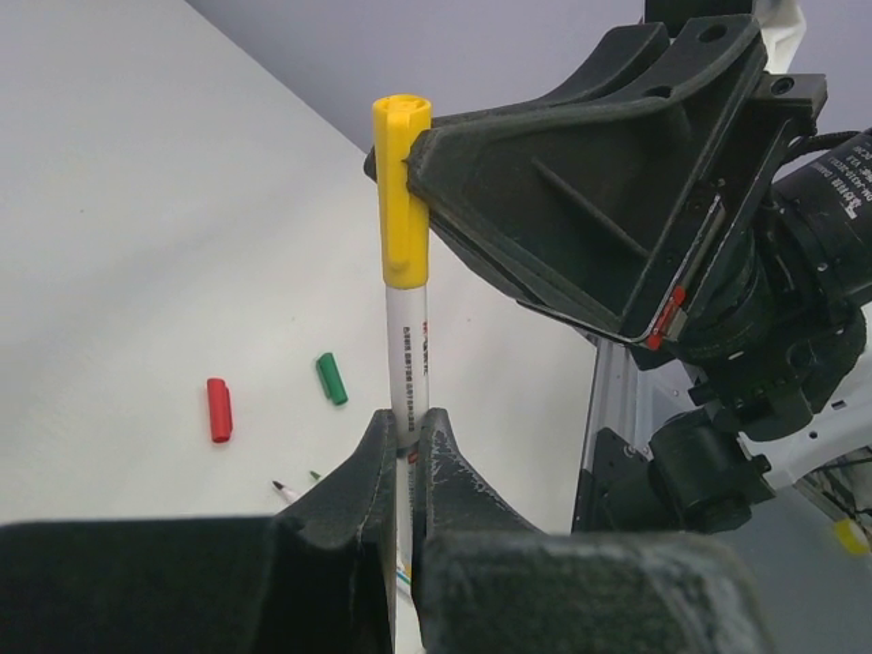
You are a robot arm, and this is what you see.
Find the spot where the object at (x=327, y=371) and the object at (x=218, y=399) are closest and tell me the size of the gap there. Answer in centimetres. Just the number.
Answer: 7.6
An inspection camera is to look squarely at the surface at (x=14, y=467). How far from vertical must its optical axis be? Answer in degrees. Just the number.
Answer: 0
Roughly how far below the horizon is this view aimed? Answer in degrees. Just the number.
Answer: 36
